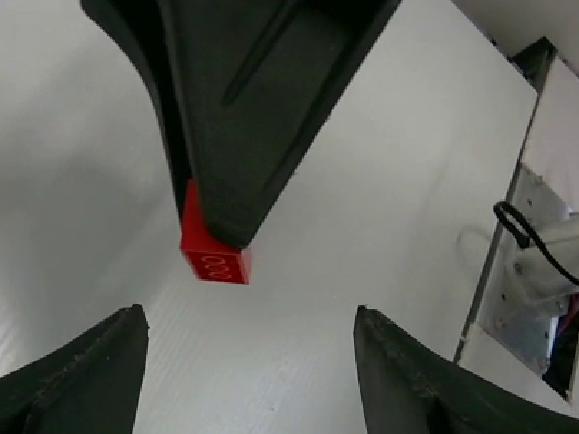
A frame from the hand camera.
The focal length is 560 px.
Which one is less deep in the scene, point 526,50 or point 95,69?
point 95,69

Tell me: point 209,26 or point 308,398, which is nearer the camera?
point 209,26

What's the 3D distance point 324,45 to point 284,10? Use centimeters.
1.4

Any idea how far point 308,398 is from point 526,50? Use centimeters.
55.1

